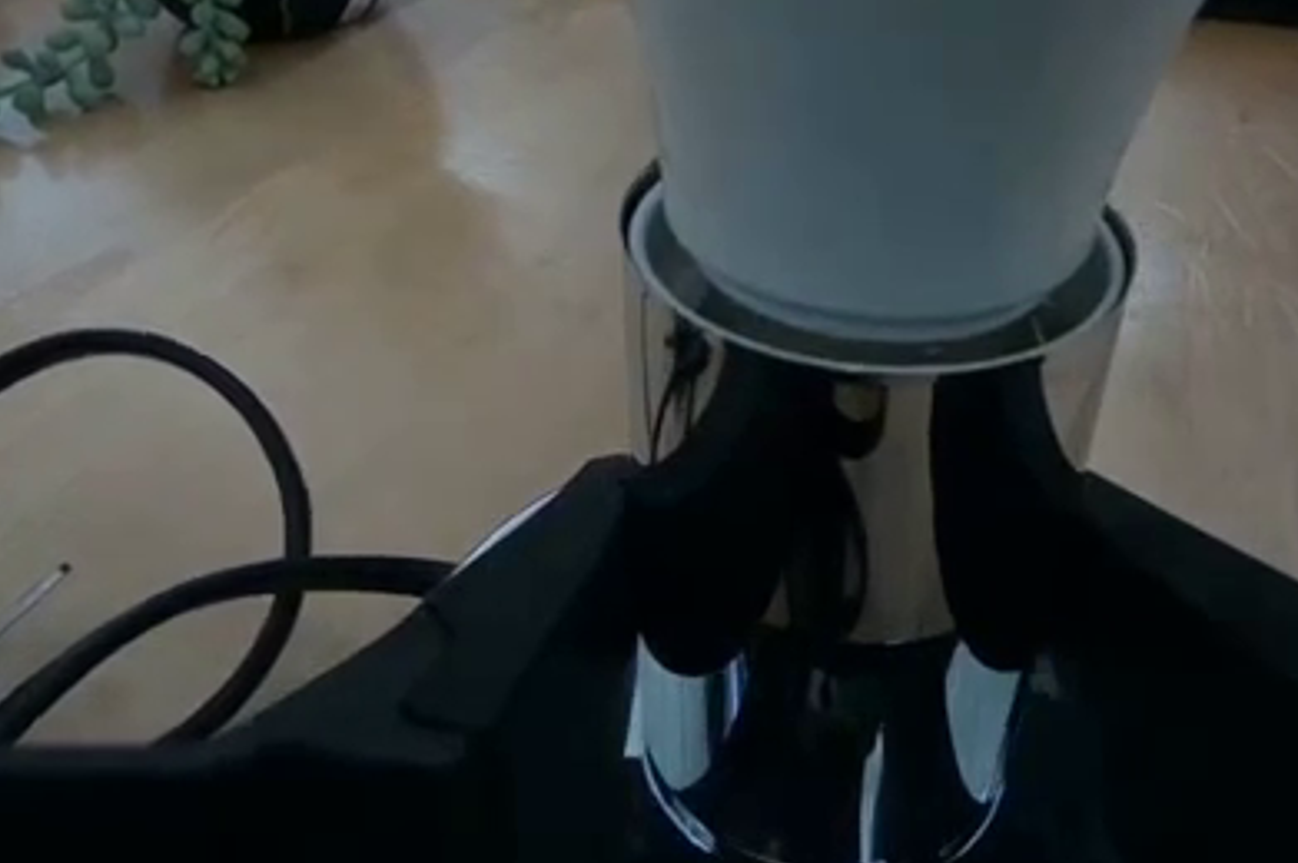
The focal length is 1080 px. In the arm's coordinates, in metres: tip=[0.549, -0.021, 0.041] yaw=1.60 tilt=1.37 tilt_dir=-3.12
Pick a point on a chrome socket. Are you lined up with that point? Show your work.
Chrome socket: pixel (874, 565)
Going straight down, the gripper lands at: (805, 774)
Error right in the image ≈ 0.000 m
Error up in the image ≈ -0.020 m, after correcting for the viewing angle (in raw pixels, the point is above the landing spot)
Image right, in the arm's axes = (cos(yaw), sin(yaw)) = (cos(1.60), sin(1.60)) = (-0.029, 1.000)
Image up, in the arm's axes = (-sin(yaw), cos(yaw)) = (-1.000, -0.029)
Move = error right * image right + error up * image up = 0.000 * (-0.029, 1.000) + (-0.020) * (-1.000, -0.029) = (0.020, 0.001) m
New position = tip + move = (0.549, -0.021) + (0.020, 0.001) = (0.569, -0.020) m
Length of the move = sqrt(0.020^2 + 0.001^2) = 0.02002 m
Lined up (within 0.02 m)? 0.02002 >= 0.02, so no
